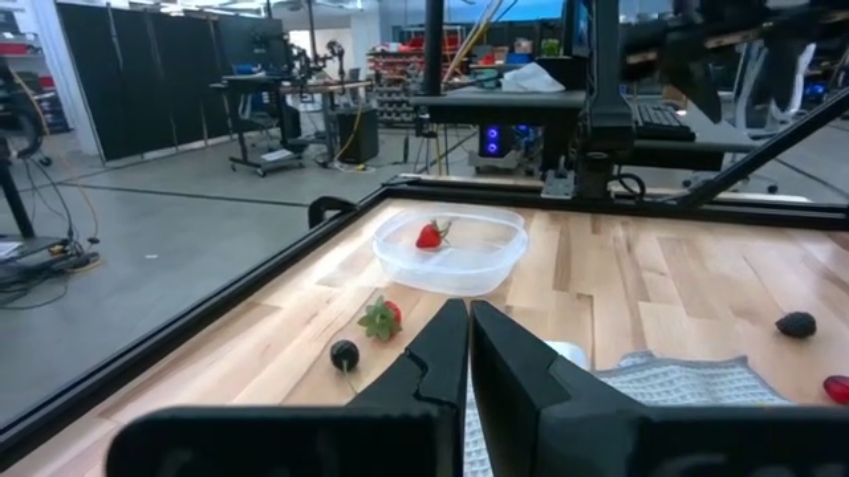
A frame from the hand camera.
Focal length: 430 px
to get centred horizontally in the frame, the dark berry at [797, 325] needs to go left.
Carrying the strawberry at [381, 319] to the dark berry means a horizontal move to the right in the frame.
